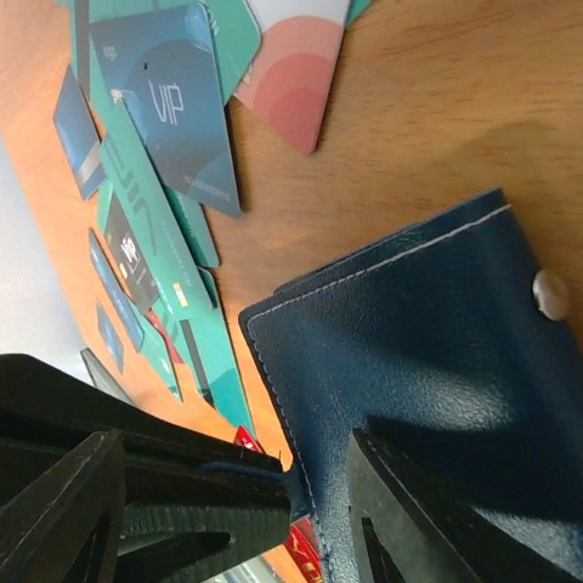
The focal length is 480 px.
For the blue VIP card @ <73, 122> to end up at the card holder @ <419, 340>, does it shift right or left?
Right
If the gripper has to avoid the blue VIP card @ <73, 122>, which way should it move vertically in the image, up or down?
Down
The card holder @ <419, 340> doesn't move. Which direction in the frame, up or down, does the blue VIP card @ <73, 122> have to travel to reach it?
Down
If the card holder @ <419, 340> had to go to where the teal VIP card @ <157, 236> is, what would the move be in the camera's left/right, up/down and forward/back directions?
Left: 6.0 cm, then up: 2.9 cm, then forward: 12.1 cm
If the gripper were moved 48 cm forward, would its fingertips stop short of the blue VIP card @ <73, 122>?
Nope
